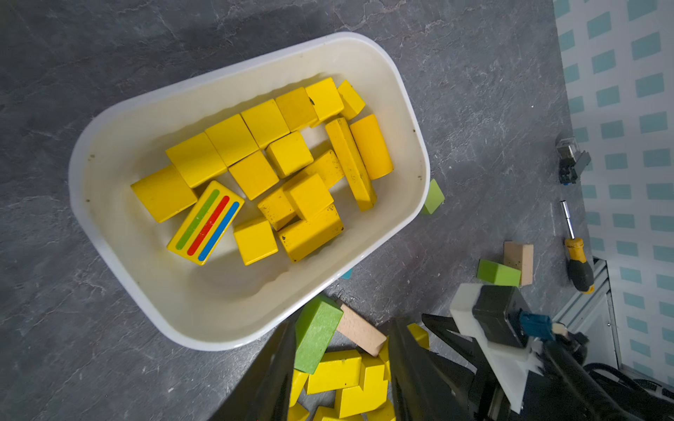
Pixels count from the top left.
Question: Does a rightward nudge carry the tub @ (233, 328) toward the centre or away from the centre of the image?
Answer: toward the centre

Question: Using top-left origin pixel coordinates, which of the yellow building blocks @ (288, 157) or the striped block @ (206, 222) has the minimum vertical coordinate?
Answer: the yellow building blocks

